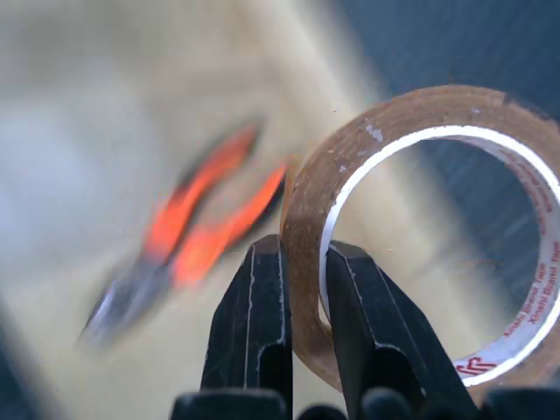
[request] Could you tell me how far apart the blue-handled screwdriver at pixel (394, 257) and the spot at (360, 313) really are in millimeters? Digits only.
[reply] Not in this picture
[request] Find the tape. Give the pixel, then the depth in millimeters.
[reply] (420, 227), 267 mm
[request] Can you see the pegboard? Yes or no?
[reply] No
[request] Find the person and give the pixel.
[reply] Person not visible
[request] How far away does the spot at (549, 156) sit from the point where this was shot in millimeters? Digits only.
[reply] 103
